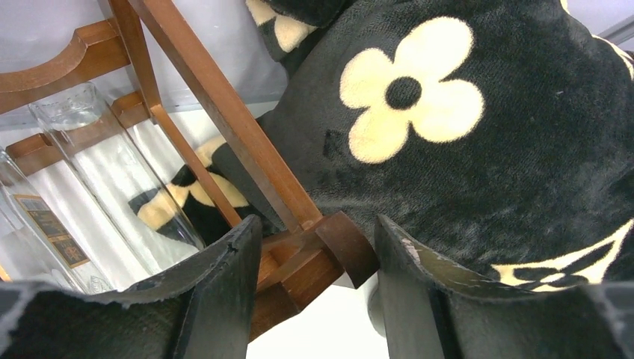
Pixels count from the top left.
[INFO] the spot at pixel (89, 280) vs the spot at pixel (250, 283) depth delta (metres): 0.168
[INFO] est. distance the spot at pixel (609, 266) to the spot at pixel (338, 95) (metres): 0.315
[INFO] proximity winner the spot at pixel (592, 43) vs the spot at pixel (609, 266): spot at pixel (592, 43)
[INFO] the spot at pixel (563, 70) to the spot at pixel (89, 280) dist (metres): 0.418
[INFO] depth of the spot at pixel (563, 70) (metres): 0.225
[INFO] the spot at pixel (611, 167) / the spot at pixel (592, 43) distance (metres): 0.095
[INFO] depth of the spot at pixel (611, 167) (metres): 0.248
